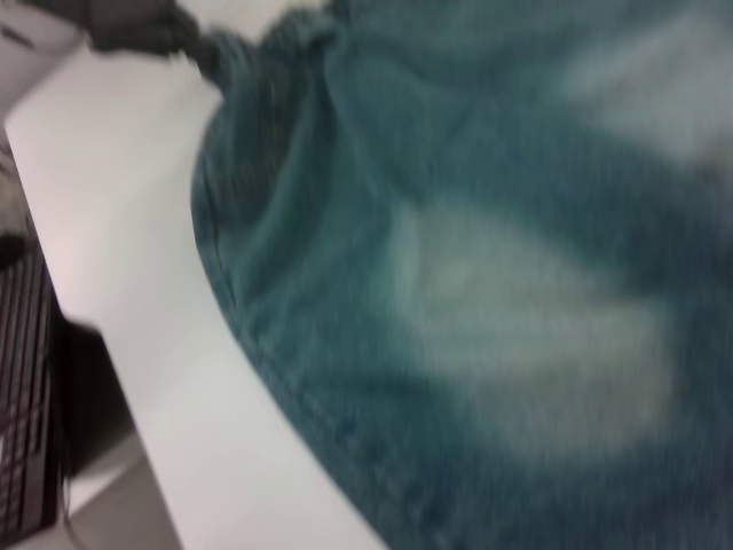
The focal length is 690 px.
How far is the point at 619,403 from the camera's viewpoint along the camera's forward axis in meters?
0.269

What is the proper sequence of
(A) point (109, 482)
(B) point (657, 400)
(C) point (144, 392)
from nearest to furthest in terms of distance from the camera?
(B) point (657, 400) → (C) point (144, 392) → (A) point (109, 482)

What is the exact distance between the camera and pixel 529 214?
35.4cm

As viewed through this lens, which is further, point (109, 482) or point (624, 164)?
point (109, 482)

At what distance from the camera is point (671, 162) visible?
330mm

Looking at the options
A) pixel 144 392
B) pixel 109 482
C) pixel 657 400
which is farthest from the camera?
pixel 109 482

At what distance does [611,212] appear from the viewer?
1.070 feet

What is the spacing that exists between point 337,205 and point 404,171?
50mm

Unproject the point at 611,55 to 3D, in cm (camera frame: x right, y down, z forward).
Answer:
(13.5, -12.6, 39.9)

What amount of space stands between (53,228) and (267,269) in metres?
0.279

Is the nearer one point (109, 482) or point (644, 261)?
point (644, 261)

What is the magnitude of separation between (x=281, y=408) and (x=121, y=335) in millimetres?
170

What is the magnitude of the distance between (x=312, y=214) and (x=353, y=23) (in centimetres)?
18.3

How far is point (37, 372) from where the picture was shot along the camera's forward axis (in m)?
0.758

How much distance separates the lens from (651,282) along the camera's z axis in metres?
0.295

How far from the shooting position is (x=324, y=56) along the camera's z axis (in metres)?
0.527

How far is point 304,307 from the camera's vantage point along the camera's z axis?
1.268 ft

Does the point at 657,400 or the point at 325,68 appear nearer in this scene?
the point at 657,400

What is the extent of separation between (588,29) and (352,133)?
160mm

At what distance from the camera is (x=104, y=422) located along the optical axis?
70.3 centimetres

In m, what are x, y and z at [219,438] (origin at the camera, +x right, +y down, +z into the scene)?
(-0.080, 0.084, 0.361)

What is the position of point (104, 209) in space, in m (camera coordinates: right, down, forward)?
(-0.225, -0.056, 0.583)

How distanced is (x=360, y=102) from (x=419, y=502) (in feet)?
0.966
